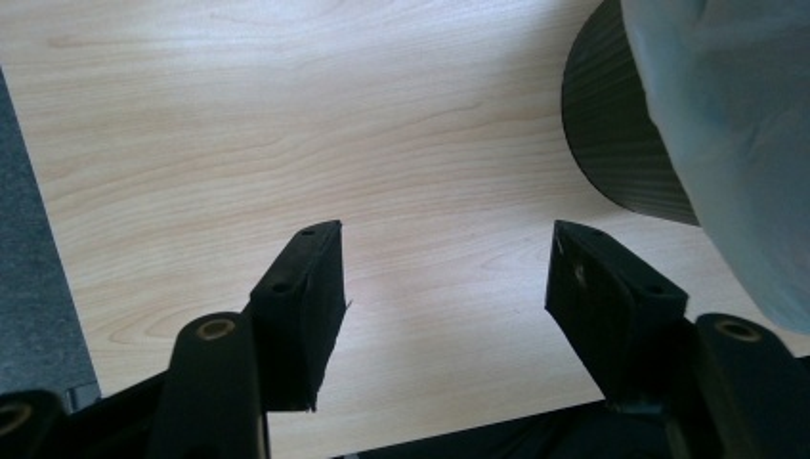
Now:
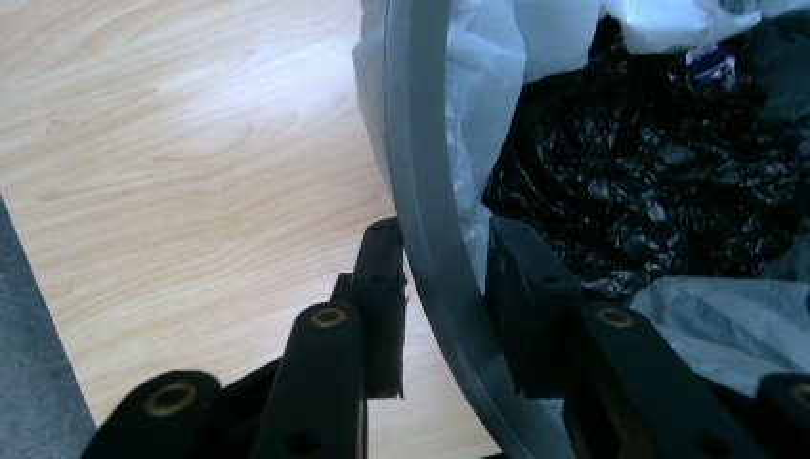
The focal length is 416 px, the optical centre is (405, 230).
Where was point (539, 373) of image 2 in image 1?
on the gripper
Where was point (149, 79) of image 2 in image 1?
out of view
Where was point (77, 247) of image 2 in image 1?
[91, 115]
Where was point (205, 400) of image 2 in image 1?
on the gripper
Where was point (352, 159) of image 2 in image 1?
[458, 55]
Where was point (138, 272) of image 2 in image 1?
[171, 157]
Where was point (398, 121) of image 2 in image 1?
moved
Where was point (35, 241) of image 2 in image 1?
[32, 100]
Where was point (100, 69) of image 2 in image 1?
out of view
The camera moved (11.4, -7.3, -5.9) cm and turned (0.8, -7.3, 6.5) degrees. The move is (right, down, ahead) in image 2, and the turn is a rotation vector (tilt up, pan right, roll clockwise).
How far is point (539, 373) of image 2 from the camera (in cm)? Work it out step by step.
Same point in image 1: it moves with the camera, so can't triangulate
Estimated depth ≈ 7.9 cm
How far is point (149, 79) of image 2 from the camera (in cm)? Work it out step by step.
Same point in image 1: out of view, so can't triangulate
Estimated depth ≈ 37.4 cm
